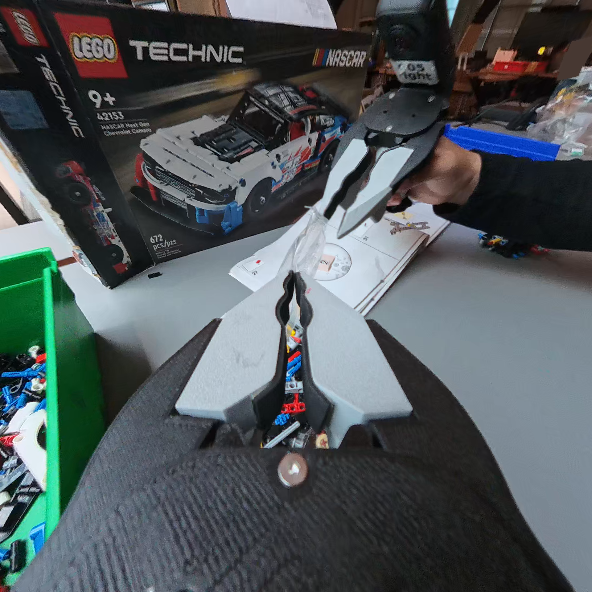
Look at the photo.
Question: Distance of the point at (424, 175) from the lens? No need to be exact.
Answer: 26cm.

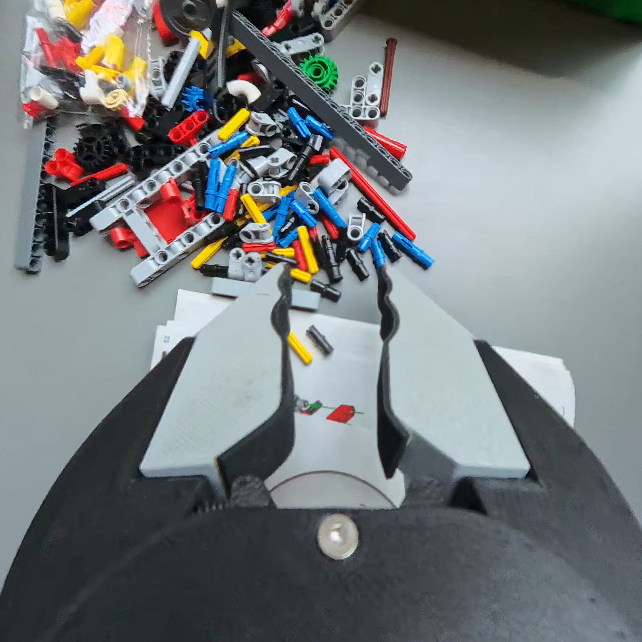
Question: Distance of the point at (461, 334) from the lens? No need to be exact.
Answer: 9cm.

